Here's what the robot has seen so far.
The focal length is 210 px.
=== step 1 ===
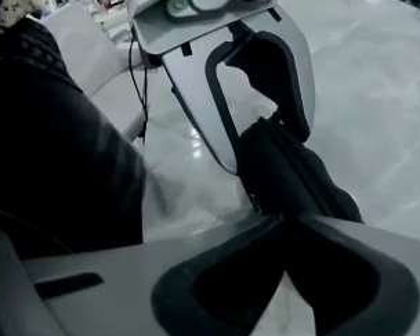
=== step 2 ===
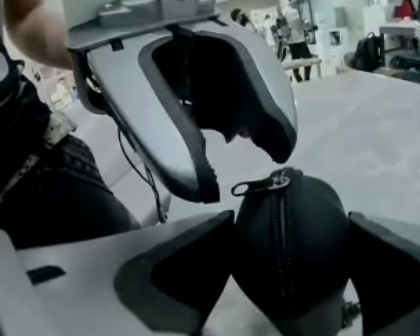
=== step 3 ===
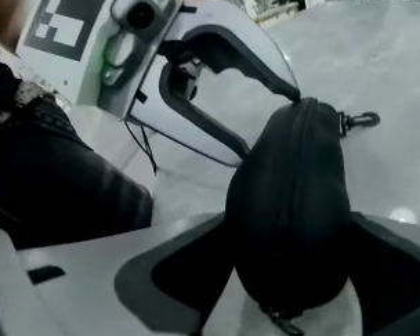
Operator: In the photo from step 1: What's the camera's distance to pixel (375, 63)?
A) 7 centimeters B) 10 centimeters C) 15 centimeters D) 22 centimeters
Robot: D)
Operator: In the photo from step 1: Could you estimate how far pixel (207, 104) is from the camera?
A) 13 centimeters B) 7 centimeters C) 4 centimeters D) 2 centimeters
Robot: A)
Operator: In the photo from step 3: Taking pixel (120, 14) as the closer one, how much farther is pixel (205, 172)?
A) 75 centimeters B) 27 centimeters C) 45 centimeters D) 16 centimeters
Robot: D)
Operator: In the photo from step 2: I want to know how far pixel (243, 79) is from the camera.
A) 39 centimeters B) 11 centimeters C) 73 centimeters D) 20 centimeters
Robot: B)
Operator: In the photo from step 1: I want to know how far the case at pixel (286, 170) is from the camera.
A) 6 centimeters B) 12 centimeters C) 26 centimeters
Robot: B)
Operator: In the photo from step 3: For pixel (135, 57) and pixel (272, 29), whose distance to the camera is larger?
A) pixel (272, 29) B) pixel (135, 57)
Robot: A)
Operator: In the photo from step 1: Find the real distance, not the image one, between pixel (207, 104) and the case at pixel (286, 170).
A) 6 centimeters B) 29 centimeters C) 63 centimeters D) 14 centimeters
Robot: A)
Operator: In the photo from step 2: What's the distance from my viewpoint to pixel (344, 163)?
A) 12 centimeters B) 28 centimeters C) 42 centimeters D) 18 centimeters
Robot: B)
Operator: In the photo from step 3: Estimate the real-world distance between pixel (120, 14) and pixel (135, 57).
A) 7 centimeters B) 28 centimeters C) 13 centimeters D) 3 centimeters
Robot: D)
